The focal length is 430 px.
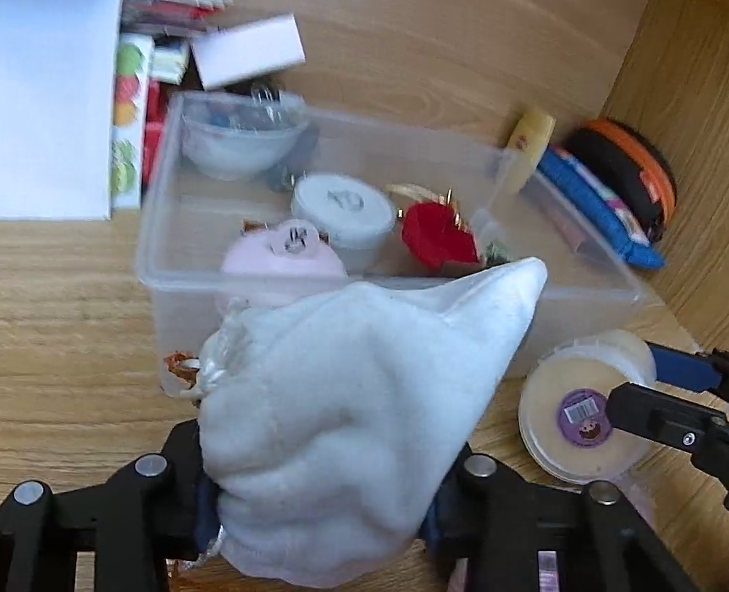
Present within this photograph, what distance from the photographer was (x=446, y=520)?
2.83 inches

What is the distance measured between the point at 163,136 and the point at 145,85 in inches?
2.17

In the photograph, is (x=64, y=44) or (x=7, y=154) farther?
(x=7, y=154)

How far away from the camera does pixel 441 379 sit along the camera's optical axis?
0.254 ft

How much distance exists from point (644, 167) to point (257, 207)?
1.303 ft

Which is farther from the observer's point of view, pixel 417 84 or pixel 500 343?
pixel 417 84

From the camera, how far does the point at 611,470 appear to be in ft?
0.487

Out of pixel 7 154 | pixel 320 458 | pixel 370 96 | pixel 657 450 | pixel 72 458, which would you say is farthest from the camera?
pixel 370 96

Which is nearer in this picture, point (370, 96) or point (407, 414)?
point (407, 414)

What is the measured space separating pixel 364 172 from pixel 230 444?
239 millimetres

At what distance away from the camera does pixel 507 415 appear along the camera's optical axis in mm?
217

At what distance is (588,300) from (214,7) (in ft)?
0.790

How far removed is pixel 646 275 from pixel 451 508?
495mm

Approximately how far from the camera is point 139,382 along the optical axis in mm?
159

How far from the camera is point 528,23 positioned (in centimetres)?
35.3

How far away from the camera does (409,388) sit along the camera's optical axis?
0.076 meters

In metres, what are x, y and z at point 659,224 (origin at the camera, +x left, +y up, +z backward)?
(-0.326, 0.073, -0.382)

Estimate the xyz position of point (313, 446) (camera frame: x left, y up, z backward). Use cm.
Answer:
(0.9, -2.7, -7.4)

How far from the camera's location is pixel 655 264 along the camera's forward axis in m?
0.386

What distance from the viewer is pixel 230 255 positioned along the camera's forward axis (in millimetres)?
177

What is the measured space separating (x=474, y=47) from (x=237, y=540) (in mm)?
429

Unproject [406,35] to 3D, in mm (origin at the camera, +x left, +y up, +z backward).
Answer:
(-43, 230, -328)

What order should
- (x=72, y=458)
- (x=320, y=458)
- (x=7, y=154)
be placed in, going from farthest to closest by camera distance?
(x=7, y=154)
(x=72, y=458)
(x=320, y=458)
